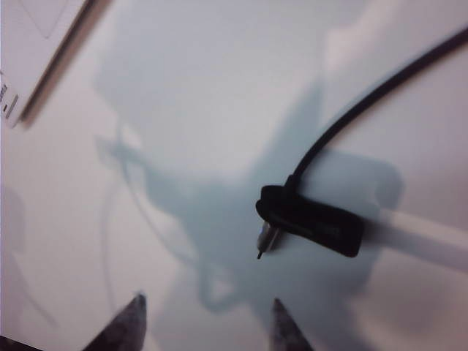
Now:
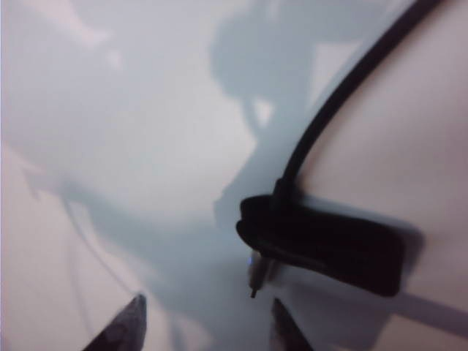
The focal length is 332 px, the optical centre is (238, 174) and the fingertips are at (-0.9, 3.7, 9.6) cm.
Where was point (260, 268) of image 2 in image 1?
[268, 235]
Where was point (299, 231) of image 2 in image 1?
[301, 211]
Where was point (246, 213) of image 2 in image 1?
[263, 195]
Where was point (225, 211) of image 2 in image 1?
[249, 192]
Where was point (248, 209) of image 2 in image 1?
[265, 193]
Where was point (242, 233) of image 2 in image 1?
[259, 209]
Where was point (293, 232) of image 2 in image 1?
[297, 211]
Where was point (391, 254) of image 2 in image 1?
[357, 230]
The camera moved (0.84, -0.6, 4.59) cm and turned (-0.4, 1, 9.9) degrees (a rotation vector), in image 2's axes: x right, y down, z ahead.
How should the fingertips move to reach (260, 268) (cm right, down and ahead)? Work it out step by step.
Same point in image 1: (268, 235)
Lens distortion: small
With the camera's turn undone = (268, 235) rotated by (0.4, -1, -9.9) degrees = (272, 227)
Parallax in y = 227 - 268 = -41 px
Pixels from centre = 227 - 174 = 53 px
Depth = (focal length * move down - pixels from centre * move ahead) / parallax = (332 * (-0.6) - 53 * 4.59) / (-41) = (-199.2 - 243.27) / (-41) = -442.47 / (-41) = 10.8 cm
Right of the camera = (x - centre x) * depth / focal length = (260 - 238) * 10.8 / 332 = 0.7 cm
Down from the camera = (y - centre y) * depth / focal length = (268 - 174) * 10.8 / 332 = 3.1 cm
From the fingertips = (right, down, depth) - fingertips = (0.7, 3.1, 10.8) - (-0.9, 3.7, 9.6) = (1.6, -0.6, 1.2) cm
Between the fingers? maybe
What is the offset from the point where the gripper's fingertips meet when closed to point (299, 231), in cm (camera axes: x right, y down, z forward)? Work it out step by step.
Same point in image 1: (301, 211)
Lens distortion: small
With the camera's turn undone = (301, 211) rotated by (0.4, -1, -9.9) degrees = (300, 198)
Parallax in y = 198 - 231 = -33 px
Pixels from centre = 198 - 174 = 24 px
Depth = (focal length * move down - pixels from centre * move ahead) / parallax = (332 * (-0.6) - 24 * 4.59) / (-33) = (-199.2 - 110.16) / (-33) = -309.36 / (-33) = 9.4 cm
Right of the camera = (x - centre x) * depth / focal length = (299 - 238) * 9.4 / 332 = 1.7 cm
Down from the camera = (y - centre y) * depth / focal length = (231 - 174) * 9.4 / 332 = 1.6 cm
From the fingertips = (right, down, depth) - fingertips = (1.7, 1.6, 9.4) - (-0.9, 3.7, 9.6) = (2.6, -2.1, -0.2) cm
Between the fingers? no
